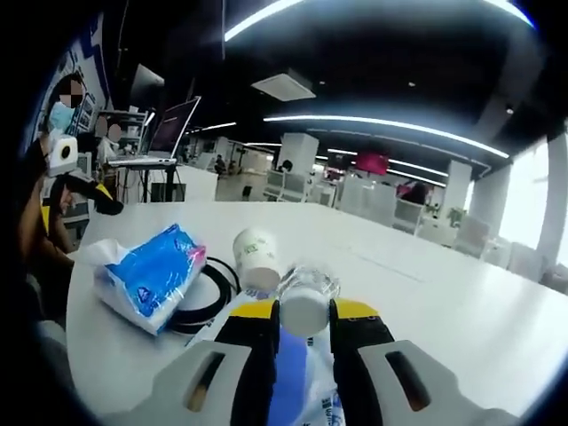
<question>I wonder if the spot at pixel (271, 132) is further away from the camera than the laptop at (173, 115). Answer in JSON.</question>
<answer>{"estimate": true}</answer>
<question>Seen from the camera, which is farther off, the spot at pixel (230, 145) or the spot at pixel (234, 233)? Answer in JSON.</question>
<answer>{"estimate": "spot at pixel (230, 145)"}</answer>
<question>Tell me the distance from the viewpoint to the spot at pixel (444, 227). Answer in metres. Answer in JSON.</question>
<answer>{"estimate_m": 2.17}</answer>
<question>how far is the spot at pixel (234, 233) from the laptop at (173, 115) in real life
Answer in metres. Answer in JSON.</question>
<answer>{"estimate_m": 0.64}</answer>
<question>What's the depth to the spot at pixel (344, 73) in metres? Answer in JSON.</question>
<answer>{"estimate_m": 2.26}</answer>
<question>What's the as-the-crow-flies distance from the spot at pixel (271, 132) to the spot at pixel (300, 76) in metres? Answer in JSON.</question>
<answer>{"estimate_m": 2.48}</answer>
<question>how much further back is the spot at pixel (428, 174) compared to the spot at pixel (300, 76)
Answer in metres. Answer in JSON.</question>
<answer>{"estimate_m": 1.63}</answer>
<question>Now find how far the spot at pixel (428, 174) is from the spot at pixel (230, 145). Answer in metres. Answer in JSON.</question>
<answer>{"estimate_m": 5.48}</answer>
